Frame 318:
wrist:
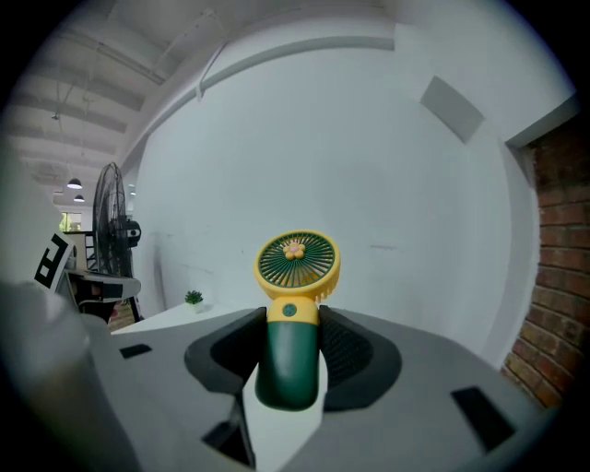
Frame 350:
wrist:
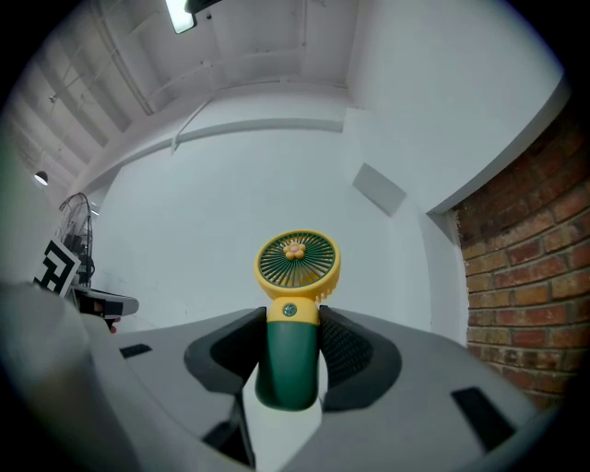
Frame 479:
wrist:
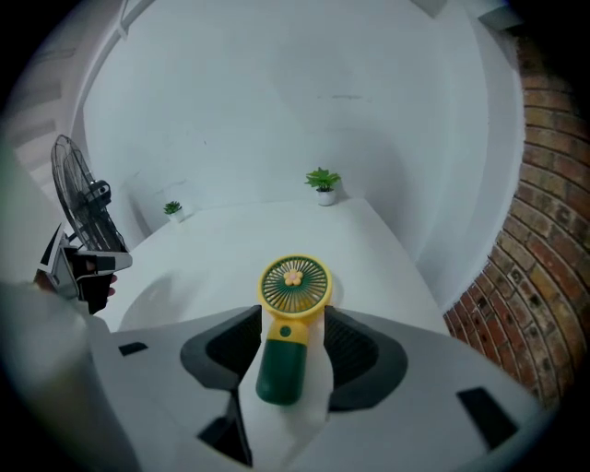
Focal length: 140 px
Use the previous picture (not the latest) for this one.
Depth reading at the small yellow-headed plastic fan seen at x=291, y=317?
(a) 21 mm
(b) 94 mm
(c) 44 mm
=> (b) 94 mm
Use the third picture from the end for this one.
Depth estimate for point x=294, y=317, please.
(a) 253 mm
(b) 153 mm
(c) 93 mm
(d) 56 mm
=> (c) 93 mm
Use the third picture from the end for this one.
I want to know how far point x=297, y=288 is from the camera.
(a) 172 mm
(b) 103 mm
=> (b) 103 mm
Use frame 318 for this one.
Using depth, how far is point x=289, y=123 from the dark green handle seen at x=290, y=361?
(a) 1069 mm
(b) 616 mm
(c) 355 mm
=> (b) 616 mm
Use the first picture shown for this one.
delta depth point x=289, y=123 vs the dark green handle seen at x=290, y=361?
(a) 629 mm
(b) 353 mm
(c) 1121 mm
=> (b) 353 mm
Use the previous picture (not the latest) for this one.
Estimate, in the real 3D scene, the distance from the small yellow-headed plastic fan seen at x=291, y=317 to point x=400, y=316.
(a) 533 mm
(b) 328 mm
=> (a) 533 mm
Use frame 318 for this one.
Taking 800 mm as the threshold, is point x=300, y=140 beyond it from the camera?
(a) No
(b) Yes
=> (a) No
